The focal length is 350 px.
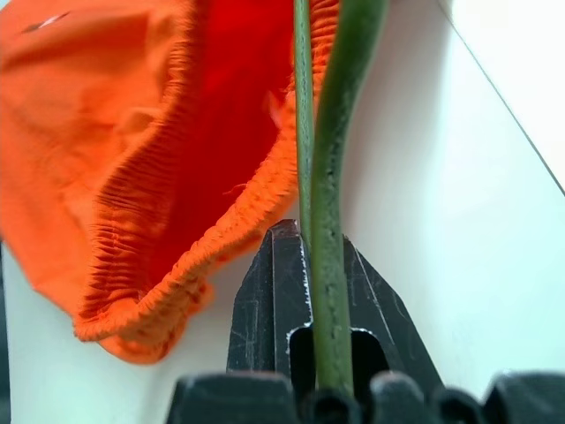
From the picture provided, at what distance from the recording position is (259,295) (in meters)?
0.064

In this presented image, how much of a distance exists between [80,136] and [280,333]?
0.742 ft

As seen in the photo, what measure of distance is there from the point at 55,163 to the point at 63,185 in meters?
0.017

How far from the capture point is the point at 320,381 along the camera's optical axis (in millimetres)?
57

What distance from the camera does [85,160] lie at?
222 mm

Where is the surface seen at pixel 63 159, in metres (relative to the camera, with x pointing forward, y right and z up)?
(0.224, -0.139, 0.031)

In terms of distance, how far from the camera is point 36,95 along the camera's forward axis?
0.240m

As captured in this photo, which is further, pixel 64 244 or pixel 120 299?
pixel 64 244

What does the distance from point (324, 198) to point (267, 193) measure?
3.4 cm

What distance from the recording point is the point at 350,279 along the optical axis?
0.219ft

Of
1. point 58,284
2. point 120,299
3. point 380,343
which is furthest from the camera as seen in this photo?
point 58,284

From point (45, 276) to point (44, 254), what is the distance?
0.046 feet

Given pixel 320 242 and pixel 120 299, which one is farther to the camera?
pixel 120 299

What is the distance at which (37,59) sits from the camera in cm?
24.3

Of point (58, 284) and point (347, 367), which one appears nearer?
point (347, 367)

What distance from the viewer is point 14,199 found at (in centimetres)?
21.6

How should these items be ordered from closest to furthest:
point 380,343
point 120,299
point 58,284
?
point 380,343, point 120,299, point 58,284

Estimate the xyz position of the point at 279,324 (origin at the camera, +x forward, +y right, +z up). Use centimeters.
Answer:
(5.8, 0.0, -1.9)

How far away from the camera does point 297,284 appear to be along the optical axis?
6.4cm

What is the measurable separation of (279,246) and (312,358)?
0.072ft

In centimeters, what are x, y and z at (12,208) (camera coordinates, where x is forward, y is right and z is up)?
(21.4, -16.4, -0.1)

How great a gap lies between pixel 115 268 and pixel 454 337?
0.514 feet

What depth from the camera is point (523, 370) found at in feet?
0.528
